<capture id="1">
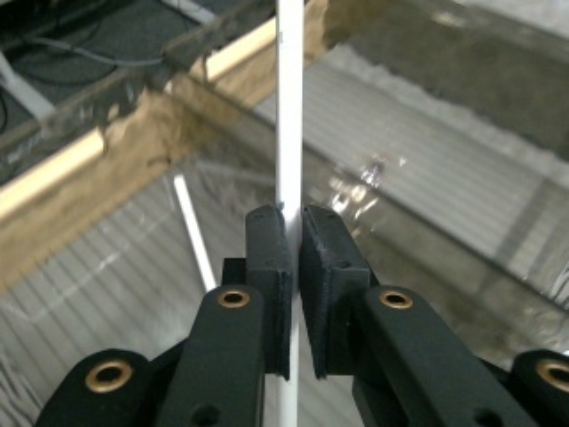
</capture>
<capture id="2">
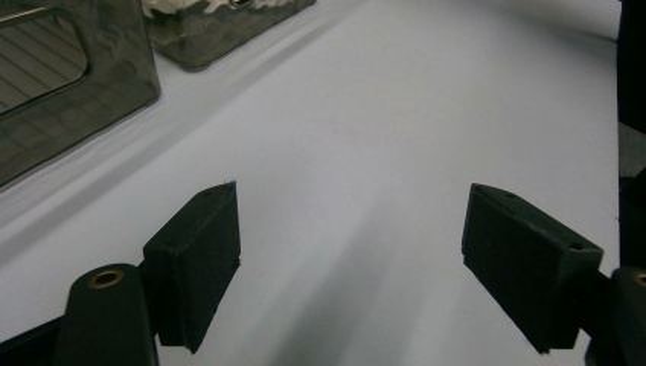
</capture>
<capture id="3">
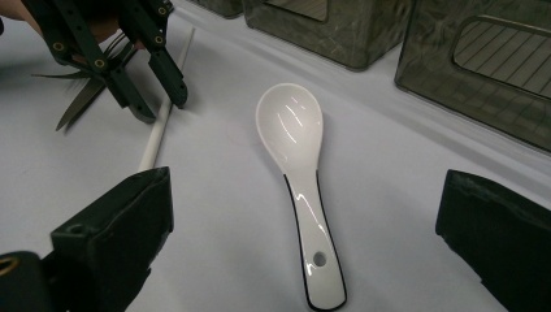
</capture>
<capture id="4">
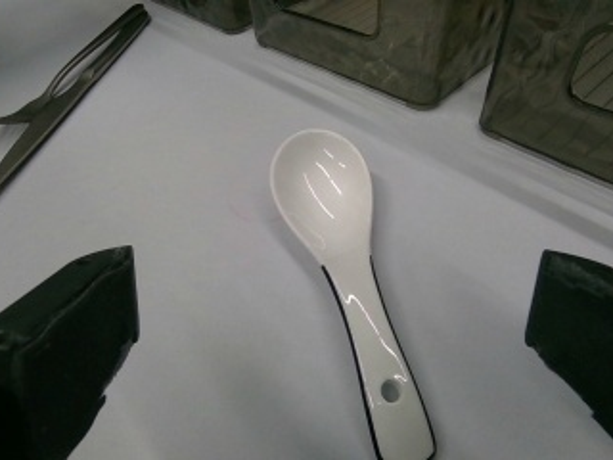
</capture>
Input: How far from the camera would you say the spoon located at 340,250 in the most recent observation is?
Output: It's 170 millimeters away.
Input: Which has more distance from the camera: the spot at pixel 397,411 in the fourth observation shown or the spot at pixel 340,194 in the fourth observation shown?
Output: The spot at pixel 340,194 in the fourth observation shown is the farther one.
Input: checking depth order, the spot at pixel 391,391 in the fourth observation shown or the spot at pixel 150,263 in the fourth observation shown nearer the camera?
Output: Should be the spot at pixel 391,391 in the fourth observation shown.
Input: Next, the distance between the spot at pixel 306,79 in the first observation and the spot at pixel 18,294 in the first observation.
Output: Roughly 271 millimeters in a straight line.
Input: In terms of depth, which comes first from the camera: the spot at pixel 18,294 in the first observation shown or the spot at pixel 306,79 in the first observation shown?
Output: That's the spot at pixel 18,294 in the first observation shown.
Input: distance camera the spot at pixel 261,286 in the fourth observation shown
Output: Its depth is about 164 millimeters.
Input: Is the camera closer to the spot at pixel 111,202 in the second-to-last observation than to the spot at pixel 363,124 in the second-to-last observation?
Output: Yes
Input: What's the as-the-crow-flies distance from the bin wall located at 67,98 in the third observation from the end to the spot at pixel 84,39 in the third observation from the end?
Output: Straight line: 27 millimeters.
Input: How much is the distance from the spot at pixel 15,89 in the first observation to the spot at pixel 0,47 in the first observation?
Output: Straight line: 290 millimeters.
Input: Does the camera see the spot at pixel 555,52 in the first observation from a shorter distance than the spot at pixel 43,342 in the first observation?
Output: No
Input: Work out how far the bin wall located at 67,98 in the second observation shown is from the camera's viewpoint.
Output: Depth: 144 millimeters.
